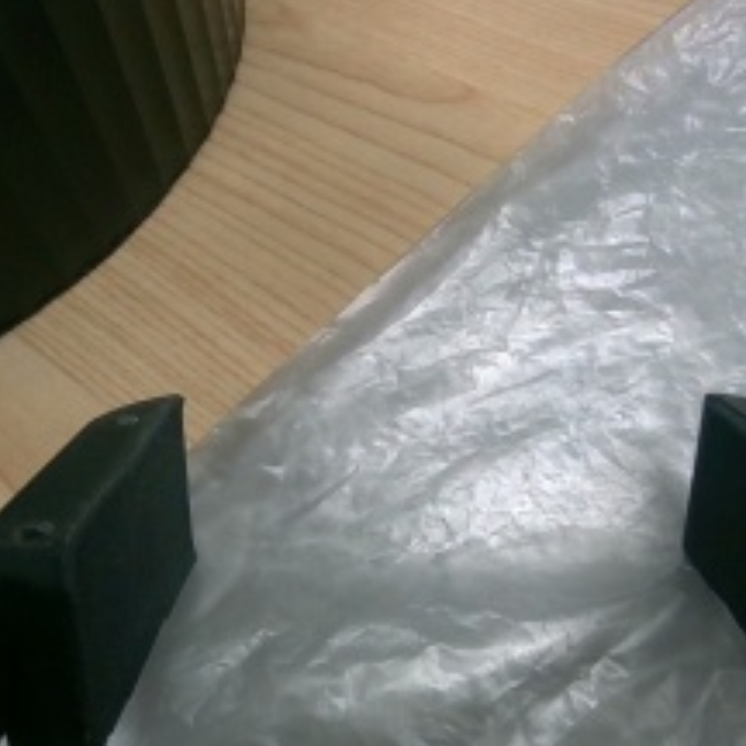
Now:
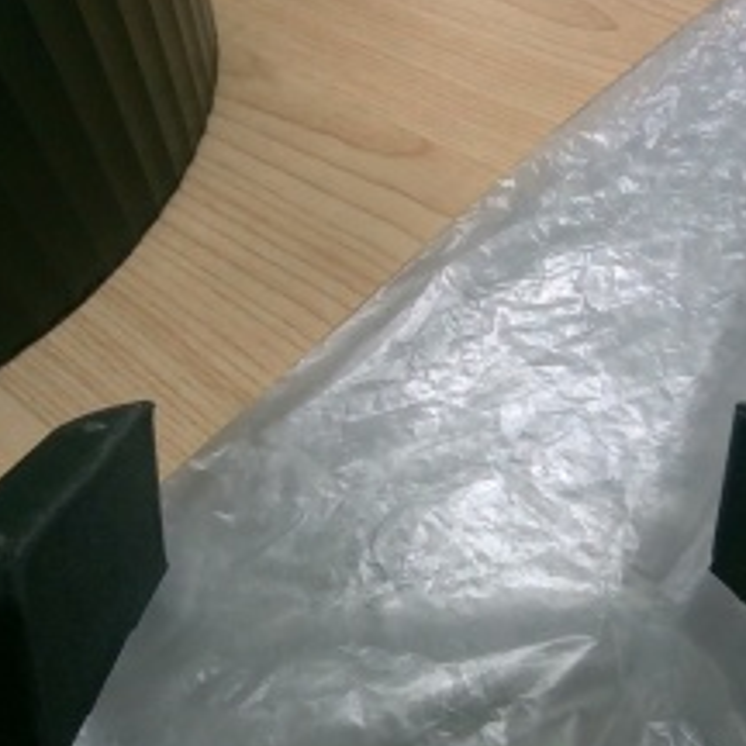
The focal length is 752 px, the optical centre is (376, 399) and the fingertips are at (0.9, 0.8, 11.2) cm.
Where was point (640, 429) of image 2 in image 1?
[715, 375]
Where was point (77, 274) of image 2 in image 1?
[107, 223]
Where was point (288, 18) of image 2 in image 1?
out of view
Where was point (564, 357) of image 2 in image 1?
[633, 301]
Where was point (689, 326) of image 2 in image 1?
out of view
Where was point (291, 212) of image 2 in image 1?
[330, 160]
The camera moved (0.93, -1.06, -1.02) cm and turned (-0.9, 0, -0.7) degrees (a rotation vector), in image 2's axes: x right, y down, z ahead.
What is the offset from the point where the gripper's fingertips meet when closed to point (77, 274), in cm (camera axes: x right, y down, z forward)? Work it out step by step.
Match in image 1: (107, 223)
Lens distortion: small
With the camera's turn undone = (107, 223) rotated by (0.9, 0, 0.7) degrees = (108, 207)
Disparity in y = 207 - 274 = -67 px
Pixels from centre = 207 - 399 = -192 px
Depth = (focal length · move down - pixels from centre · move ahead) / disparity = (752 · (-1.06) - (-192) · (-1.02)) / (-67) = (-797.12 - 195.84) / (-67) = -992.96 / (-67) = 14.8 cm
Right of the camera = (x - centre x) · depth / focal length = (77 - 376) · 14.8 / 752 = -5.9 cm
Down from the camera = (y - centre y) · depth / focal length = (274 - 399) · 14.8 / 752 = -2.5 cm
Offset = (right, down, depth) - fingertips = (-5.9, -2.5, 14.8) - (0.9, 0.8, 11.2) = (-6.8, -3.3, 3.6) cm
Between the fingers? no
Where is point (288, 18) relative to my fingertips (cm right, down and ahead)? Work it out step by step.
Match in image 1: out of view, so can't triangulate
Depth ≈ 19.1 cm
Right of the camera = (x - centre x) · depth / focal length = (288 - 376) · 19.1 / 752 = -2.2 cm
Down from the camera = (y - centre y) · depth / focal length = (18 - 399) · 19.1 / 752 = -9.7 cm
Offset = (right, down, depth) - fingertips = (-2.2, -9.7, 19.1) - (0.9, 0.8, 11.2) = (-3.1, -10.5, 7.9) cm
Between the fingers? no
